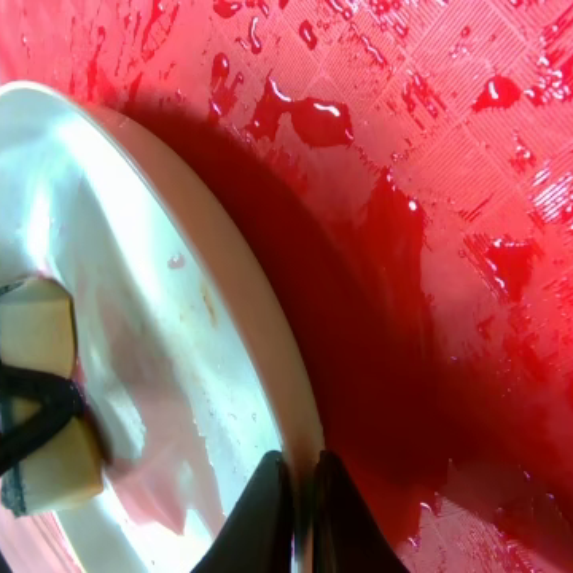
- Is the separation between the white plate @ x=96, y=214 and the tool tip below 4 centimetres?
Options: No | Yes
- No
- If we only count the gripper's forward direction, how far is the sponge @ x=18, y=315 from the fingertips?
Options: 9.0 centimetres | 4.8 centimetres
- 9.0 centimetres
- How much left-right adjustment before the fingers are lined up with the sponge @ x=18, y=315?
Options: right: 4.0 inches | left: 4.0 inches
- left: 4.0 inches
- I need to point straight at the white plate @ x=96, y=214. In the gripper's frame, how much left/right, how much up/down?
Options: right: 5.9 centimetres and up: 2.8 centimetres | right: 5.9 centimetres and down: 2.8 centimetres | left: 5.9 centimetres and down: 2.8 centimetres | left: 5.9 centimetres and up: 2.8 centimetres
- left: 5.9 centimetres and up: 2.8 centimetres
